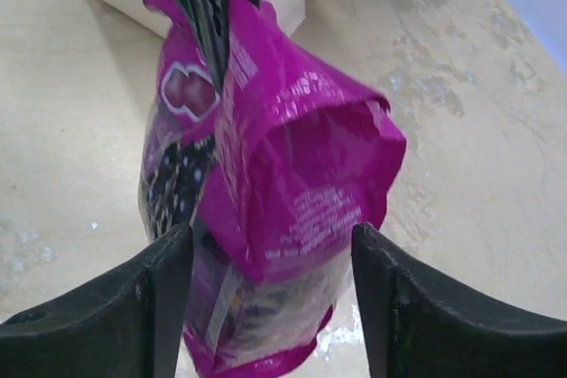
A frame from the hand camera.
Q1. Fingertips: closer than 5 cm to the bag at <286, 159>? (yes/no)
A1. yes

